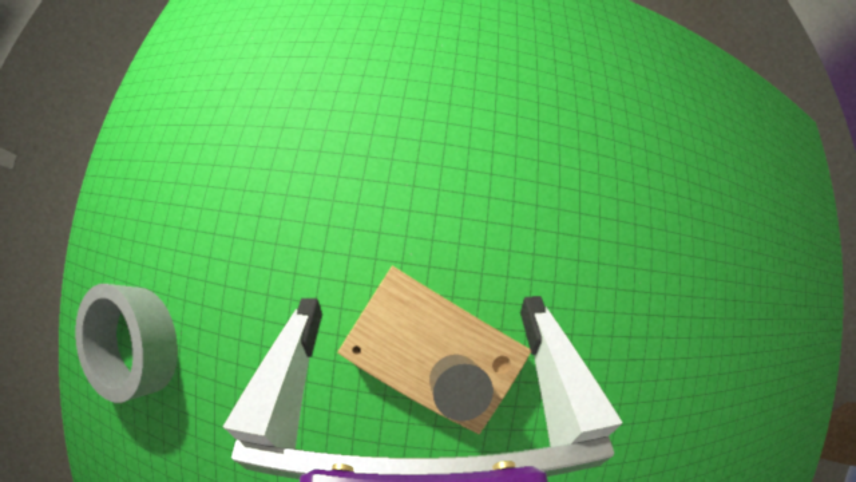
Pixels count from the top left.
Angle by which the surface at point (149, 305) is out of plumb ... 0 deg
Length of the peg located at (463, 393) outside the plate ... 3.5 cm
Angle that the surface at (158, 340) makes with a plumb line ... 0 deg
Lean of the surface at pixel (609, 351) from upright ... 90 deg
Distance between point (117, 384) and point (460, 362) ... 29.1 cm
